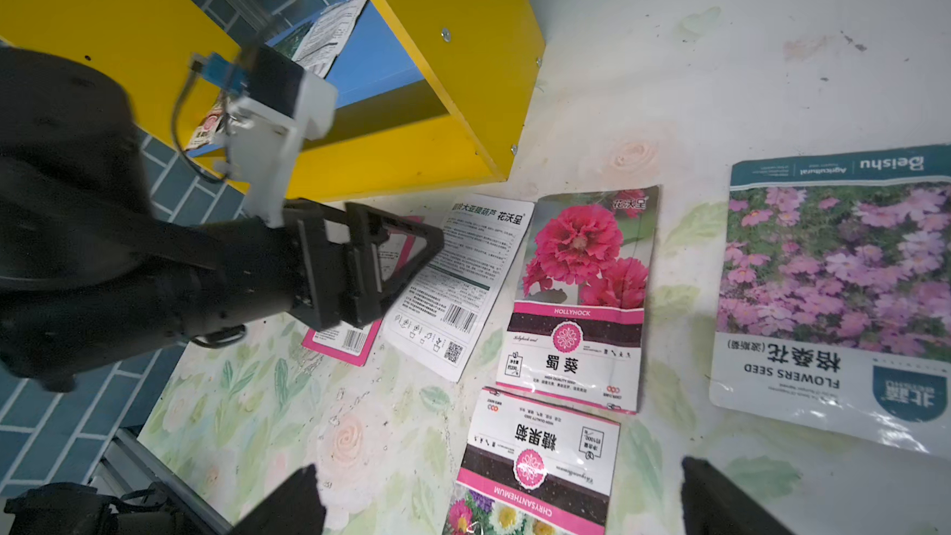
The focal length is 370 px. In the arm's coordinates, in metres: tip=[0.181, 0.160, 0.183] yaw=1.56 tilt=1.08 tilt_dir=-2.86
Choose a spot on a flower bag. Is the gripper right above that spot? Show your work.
Flower bag: at (843, 350)
Where the gripper would land: (629, 494)
Offset right in the picture: about 0.127 m
Offset up in the picture: about 0.063 m
Picture right, in the arm's axes = (cos(yaw), sin(yaw)) = (cos(1.56), sin(1.56)) = (0.011, 1.000)
Picture up, in the arm's axes = (-sin(yaw), cos(yaw)) = (-1.000, 0.011)
Move = offset right * picture right + offset up * picture up = 0.127 * (0.011, 1.000) + 0.063 * (-1.000, 0.011) = (-0.062, 0.128) m
Goal = tip + move = (0.181, 0.160) + (-0.062, 0.128) = (0.119, 0.288) m
Length of the move = sqrt((-0.062)^2 + 0.128^2) = 0.142 m
Lined up (within 0.02 m)? 0.142 >= 0.02, so no
